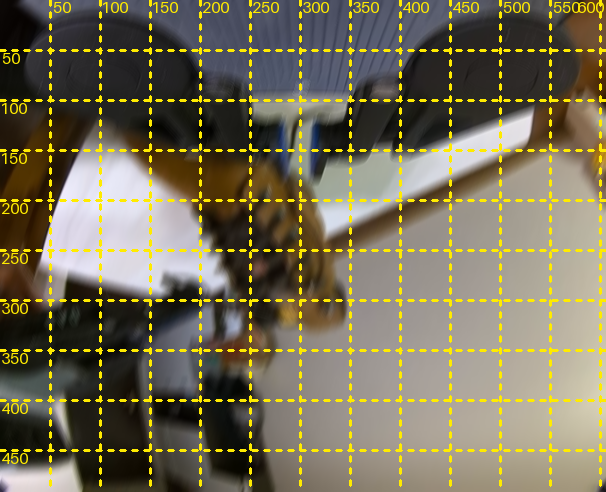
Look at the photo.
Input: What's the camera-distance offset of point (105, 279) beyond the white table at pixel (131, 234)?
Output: 10.6 centimeters.
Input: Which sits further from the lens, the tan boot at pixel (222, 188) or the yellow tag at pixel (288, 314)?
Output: The yellow tag.
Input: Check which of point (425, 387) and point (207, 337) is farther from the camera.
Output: Point (207, 337).
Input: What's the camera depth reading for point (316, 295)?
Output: 23.5 centimeters.
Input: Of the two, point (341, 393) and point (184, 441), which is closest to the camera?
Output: Point (341, 393).
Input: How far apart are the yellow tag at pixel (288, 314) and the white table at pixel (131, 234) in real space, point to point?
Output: 28.3 centimeters.
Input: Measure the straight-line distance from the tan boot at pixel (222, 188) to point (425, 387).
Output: 177.7 centimeters.
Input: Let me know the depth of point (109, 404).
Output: 234.2 centimeters.
